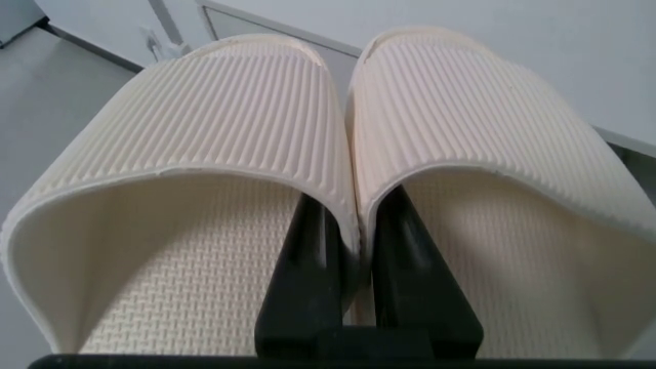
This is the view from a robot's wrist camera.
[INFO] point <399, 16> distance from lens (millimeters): 428
